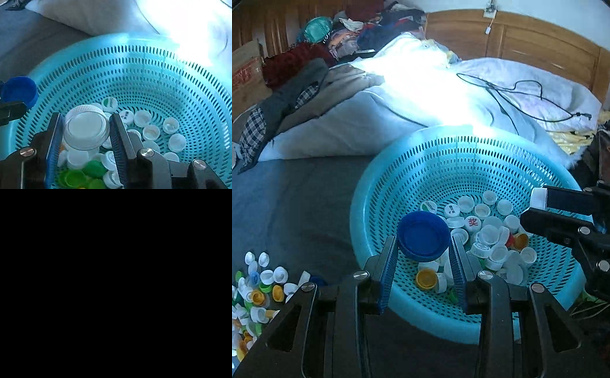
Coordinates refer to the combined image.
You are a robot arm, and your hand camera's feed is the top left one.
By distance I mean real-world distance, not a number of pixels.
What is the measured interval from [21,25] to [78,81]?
462mm

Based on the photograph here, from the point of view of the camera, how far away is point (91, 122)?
4.68 inches

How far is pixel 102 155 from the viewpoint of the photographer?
0.262 metres

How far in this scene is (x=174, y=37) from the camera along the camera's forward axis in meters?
0.397

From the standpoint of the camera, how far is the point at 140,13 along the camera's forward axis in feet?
1.610

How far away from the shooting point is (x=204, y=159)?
0.260 meters

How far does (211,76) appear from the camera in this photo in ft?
0.910

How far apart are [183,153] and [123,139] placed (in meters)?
0.234

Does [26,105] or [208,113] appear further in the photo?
[208,113]

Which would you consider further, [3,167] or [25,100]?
[25,100]

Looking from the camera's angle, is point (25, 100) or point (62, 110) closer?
point (25, 100)

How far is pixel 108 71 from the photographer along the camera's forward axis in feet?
1.166

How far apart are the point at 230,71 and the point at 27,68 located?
1.601 ft

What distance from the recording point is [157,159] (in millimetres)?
77

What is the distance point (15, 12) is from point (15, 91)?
29.24 inches

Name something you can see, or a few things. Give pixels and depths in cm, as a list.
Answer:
- white cap [86,127]: 11.8 cm

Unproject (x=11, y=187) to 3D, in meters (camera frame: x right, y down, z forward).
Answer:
(-0.036, 0.036, 0.051)

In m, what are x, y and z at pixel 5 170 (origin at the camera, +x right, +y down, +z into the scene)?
(-0.043, 0.033, 0.059)
